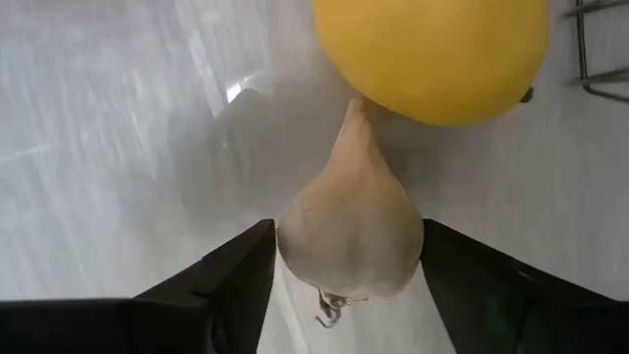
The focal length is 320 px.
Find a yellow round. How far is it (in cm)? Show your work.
Location: (439, 57)
Endpoints: (335, 62), (541, 62)
Apparent span = 541 − 335 = 206 px
Real span ≈ 5.6 cm
Distance from the camera = focal length × real span ÷ apparent span = 320 × 5.6 ÷ 206 = 8.7 cm
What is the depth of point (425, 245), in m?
0.099
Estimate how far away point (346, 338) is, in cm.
14.6
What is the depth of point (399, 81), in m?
0.090
